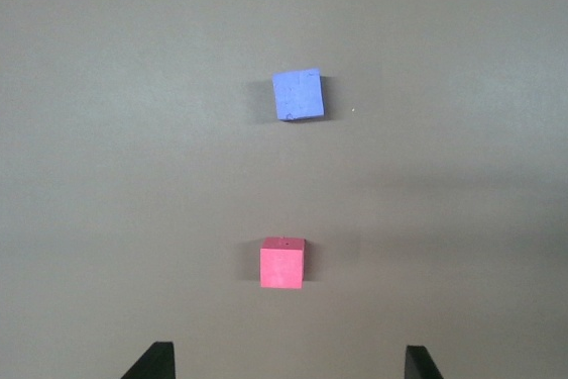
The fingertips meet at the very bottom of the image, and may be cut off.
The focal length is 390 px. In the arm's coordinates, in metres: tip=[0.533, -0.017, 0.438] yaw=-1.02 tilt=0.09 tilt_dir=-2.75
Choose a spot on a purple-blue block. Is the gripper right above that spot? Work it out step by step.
Purple-blue block: pixel (297, 88)
Spot straight below the gripper: (312, 209)
Offset right in the image ≈ -0.014 m
Offset up in the image ≈ 0.170 m
Image right, in the arm's axes = (cos(yaw), sin(yaw)) = (cos(-1.02), sin(-1.02)) = (0.523, -0.852)
Image up, in the arm's axes = (-sin(yaw), cos(yaw)) = (0.852, 0.523)
Move = offset right × image right + offset up × image up = -0.014 × (0.523, -0.852) + 0.170 × (0.852, 0.523) = (0.138, 0.101) m
New position = tip + move = (0.533, -0.017) + (0.138, 0.101) = (0.671, 0.084) m
Distance to move = √(0.138² + 0.101²) = 0.171 m
Lined up (within 0.02 m)? 0.171 ≥ 0.02, so no
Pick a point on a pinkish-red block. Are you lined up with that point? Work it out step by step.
Pinkish-red block: pixel (281, 253)
Spot straight below the gripper: (312, 209)
Offset right in the image ≈ -0.043 m
Offset up in the image ≈ -0.053 m
Image right, in the arm's axes = (cos(yaw), sin(yaw)) = (cos(-1.02), sin(-1.02)) = (0.523, -0.852)
Image up, in the arm's axes = (-sin(yaw), cos(yaw)) = (0.852, 0.523)
Move = offset right × image right + offset up × image up = -0.043 × (0.523, -0.852) + (-0.053) × (0.852, 0.523) = (-0.068, 0.009) m
New position = tip + move = (0.533, -0.017) + (-0.068, 0.009) = (0.465, -0.008) m
Distance to move = √((-0.068)² + 0.009²) = 0.069 m
Lined up (within 0.02 m)? 0.069 ≥ 0.02, so no
